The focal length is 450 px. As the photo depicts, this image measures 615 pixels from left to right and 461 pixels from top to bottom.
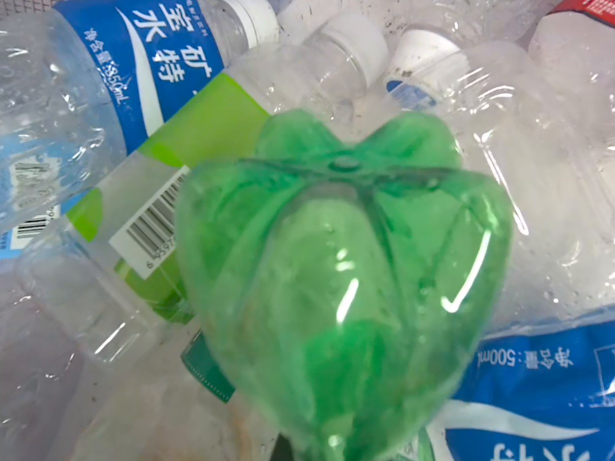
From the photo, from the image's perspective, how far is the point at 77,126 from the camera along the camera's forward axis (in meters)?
0.164

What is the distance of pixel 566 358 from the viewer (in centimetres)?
14.0

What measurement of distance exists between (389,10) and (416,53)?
6.8 centimetres

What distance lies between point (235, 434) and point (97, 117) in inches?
4.63

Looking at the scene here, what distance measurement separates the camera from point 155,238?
160 millimetres

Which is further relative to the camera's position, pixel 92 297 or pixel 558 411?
pixel 92 297

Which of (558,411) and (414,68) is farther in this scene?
(414,68)

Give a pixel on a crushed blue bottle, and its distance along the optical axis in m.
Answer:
(576,456), 0.132 m

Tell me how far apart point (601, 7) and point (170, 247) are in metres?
0.176

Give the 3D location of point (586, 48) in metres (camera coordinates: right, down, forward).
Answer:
(0.102, -0.062, 0.153)

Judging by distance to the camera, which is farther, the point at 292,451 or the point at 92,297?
the point at 92,297

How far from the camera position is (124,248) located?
159 mm

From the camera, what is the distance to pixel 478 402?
0.154m

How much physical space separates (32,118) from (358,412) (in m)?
0.147

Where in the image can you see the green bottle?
[342,282]

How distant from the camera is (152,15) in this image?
0.550 ft

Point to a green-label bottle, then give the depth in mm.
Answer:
(189, 146), 164 mm

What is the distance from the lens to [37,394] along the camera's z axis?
0.202 m

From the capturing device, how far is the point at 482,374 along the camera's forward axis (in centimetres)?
15.6

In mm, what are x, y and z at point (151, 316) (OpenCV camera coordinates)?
(-53, 27, 162)

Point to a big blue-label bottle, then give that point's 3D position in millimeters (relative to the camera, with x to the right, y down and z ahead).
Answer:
(16, 96), at (-100, -44, 159)
